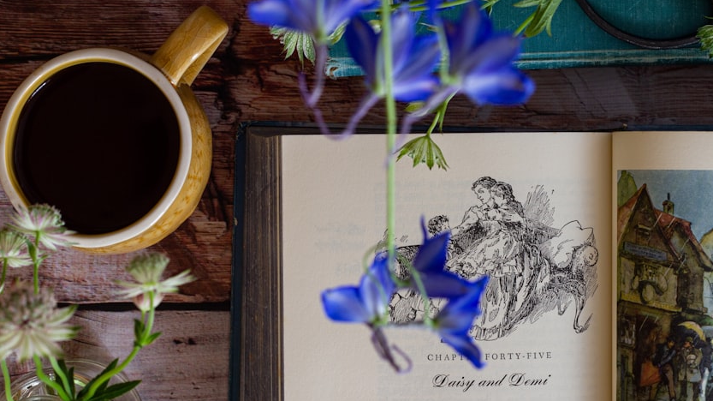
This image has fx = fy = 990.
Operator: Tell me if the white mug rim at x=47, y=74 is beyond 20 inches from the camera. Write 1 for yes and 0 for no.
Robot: 0
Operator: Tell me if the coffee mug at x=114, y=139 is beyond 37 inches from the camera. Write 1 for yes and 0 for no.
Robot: 0
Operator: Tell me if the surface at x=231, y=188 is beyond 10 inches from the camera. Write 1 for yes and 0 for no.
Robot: 1
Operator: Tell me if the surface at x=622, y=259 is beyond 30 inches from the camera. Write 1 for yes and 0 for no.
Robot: 0
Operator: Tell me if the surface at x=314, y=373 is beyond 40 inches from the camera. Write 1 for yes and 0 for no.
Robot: 0
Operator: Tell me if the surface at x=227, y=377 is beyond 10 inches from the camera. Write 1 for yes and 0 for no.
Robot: 1
